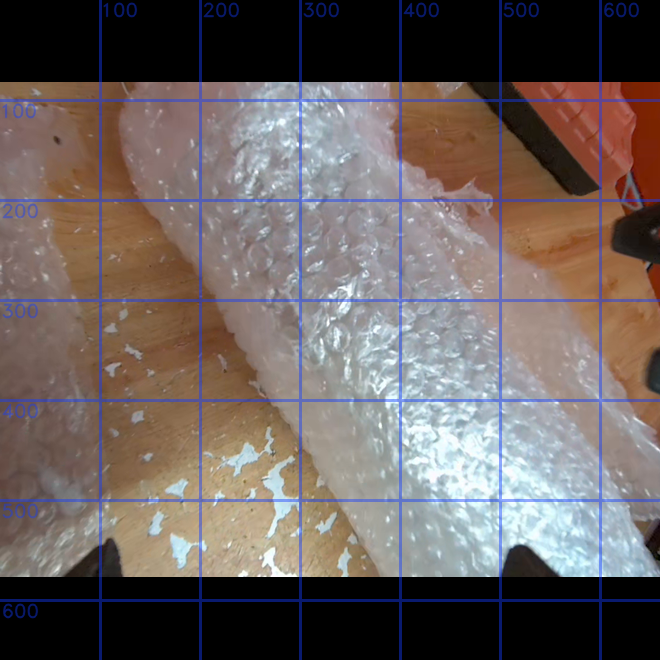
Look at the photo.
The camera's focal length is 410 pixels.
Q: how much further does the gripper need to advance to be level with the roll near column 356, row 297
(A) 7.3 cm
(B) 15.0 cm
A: (A)
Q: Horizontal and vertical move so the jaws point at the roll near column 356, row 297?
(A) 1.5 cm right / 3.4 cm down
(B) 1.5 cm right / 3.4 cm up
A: (B)
